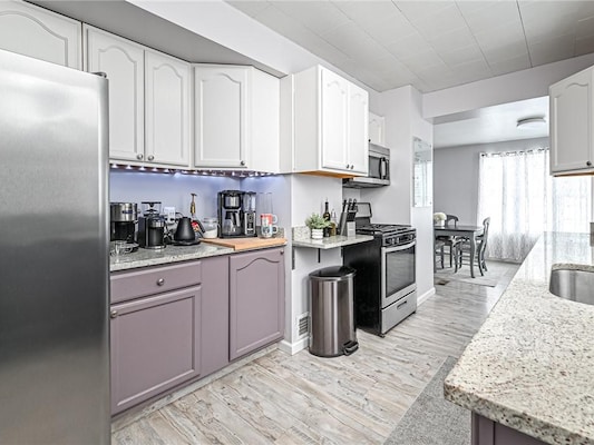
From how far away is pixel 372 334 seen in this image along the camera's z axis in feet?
9.42

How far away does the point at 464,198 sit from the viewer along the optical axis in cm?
660

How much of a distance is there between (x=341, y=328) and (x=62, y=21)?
8.62 feet

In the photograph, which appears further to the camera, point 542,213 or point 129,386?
point 542,213

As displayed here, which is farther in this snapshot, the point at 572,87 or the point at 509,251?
the point at 509,251

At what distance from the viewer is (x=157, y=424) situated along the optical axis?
5.93 ft

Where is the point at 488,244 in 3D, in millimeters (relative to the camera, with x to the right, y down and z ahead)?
(3971, 450, 6257)

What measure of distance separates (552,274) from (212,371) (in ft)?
6.64

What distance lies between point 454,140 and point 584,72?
4.04m

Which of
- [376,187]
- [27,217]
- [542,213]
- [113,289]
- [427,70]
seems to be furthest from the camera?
[542,213]

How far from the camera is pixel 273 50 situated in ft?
8.12

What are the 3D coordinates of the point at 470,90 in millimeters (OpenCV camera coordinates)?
(1943, -1470, 3389)

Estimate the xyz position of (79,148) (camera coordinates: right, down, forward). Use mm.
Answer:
(-794, -273, 1231)

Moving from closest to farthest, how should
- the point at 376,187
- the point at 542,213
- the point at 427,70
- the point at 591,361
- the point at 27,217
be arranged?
the point at 591,361 < the point at 27,217 < the point at 427,70 < the point at 376,187 < the point at 542,213

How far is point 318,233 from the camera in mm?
2681

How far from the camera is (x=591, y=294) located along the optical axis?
140cm

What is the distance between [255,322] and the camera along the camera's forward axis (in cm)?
238

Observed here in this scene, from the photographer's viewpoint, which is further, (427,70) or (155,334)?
(427,70)

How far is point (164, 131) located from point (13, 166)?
3.84ft

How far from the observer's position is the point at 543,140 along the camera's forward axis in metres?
5.58

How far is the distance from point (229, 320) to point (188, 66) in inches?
72.2

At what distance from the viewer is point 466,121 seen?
4653 mm

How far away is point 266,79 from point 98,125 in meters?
1.58
